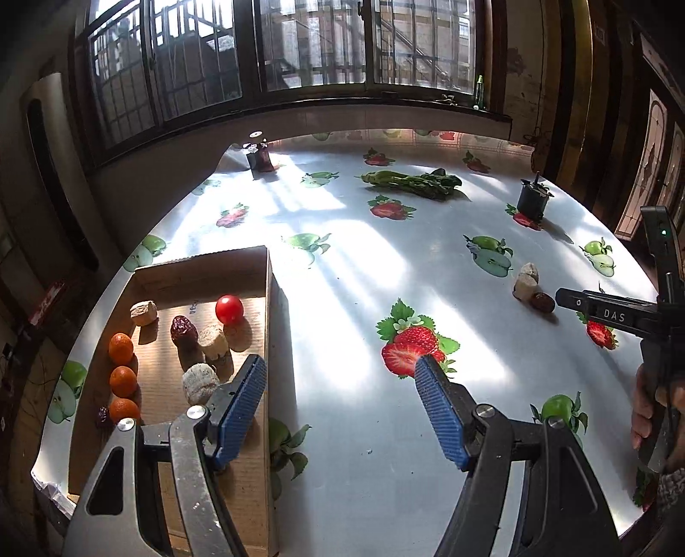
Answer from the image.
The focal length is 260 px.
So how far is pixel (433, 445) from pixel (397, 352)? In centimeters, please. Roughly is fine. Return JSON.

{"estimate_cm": 9}

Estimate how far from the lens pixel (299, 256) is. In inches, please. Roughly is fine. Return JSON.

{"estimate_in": 13}

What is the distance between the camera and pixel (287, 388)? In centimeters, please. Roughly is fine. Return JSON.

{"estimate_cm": 21}

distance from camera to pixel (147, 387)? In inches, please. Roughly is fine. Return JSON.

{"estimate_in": 8}

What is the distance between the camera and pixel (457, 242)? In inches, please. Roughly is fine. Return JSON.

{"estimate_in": 13}

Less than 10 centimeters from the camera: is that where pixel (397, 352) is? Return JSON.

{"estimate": false}

